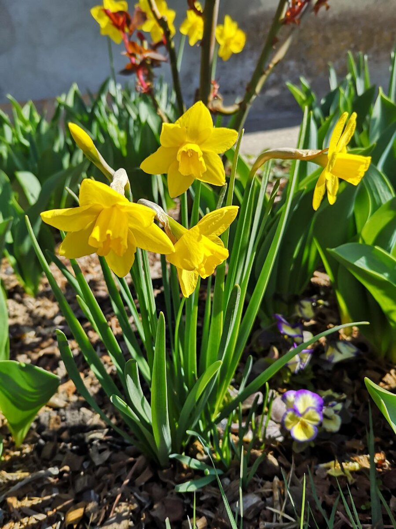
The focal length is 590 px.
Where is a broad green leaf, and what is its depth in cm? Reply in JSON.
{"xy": [160, 396], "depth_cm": 42.1}
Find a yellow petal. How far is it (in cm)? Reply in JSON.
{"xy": [71, 217], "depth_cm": 34.1}
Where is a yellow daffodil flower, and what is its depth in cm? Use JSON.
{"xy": [108, 227], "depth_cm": 33.7}
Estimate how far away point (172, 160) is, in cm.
38.9
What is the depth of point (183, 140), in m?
0.378
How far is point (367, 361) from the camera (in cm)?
60.2
